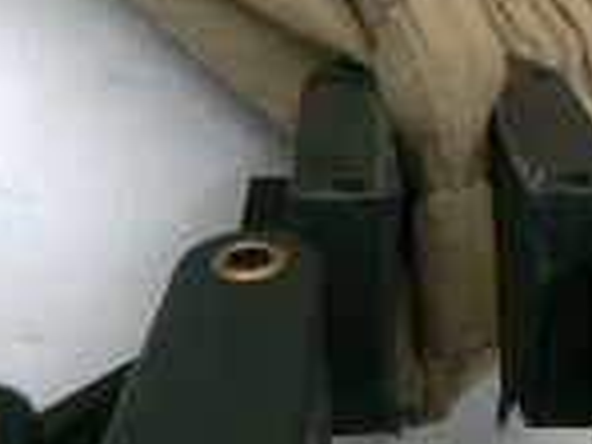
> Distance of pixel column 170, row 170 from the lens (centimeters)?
11.8 cm.
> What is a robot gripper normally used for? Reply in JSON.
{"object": "robot gripper", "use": "grasping and holding objects"}
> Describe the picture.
A dark gripper with two jaws is positioned around a fold of tan, stitched cloth above a pale, plain surface.
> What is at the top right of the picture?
It is a piece of tan, gathered fabric.
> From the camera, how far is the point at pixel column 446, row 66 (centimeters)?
Close to 9.4 cm.
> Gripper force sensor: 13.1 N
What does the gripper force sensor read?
13.1 N
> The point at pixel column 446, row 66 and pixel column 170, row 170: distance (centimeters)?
About 4.2 cm apart.
